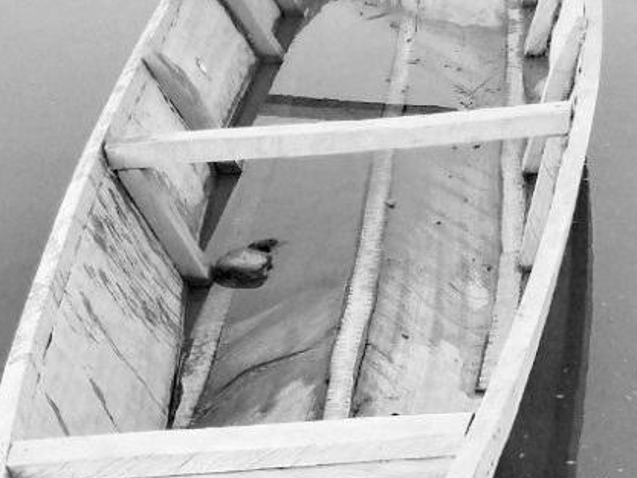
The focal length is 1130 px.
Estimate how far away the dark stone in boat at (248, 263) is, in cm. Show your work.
Edges: (211, 273), (278, 247)
Real span ≈ 27.1 cm
Apparent span = √((278 - 211)² + (273 - 247)²) = 72 px
Distance from the camera = focal length · real span / apparent span = 1130 · 27.1 / 72 = 425.3 cm
